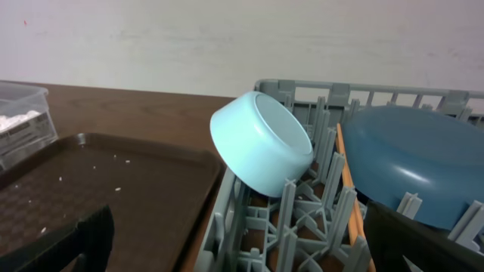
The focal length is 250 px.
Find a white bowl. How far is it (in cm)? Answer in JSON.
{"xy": [259, 136], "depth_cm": 21.9}
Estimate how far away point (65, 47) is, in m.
0.651
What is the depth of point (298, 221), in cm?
27.2
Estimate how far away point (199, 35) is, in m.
0.574
